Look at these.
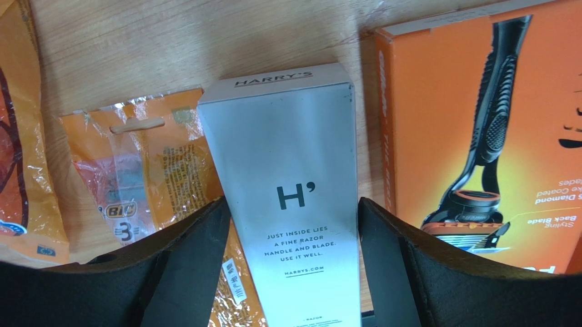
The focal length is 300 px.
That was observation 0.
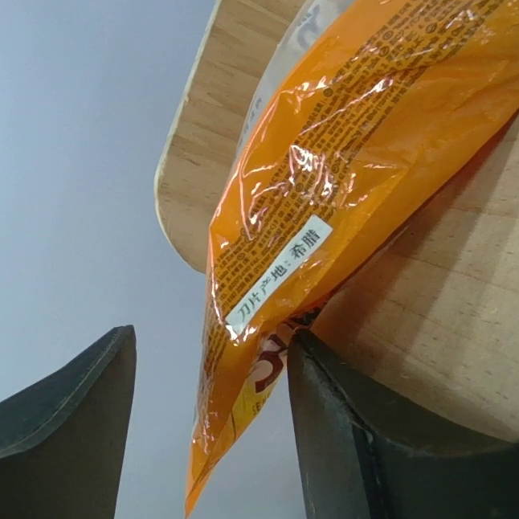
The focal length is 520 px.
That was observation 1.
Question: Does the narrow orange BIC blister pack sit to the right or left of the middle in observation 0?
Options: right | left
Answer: left

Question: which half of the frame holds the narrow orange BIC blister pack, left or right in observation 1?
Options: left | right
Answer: right

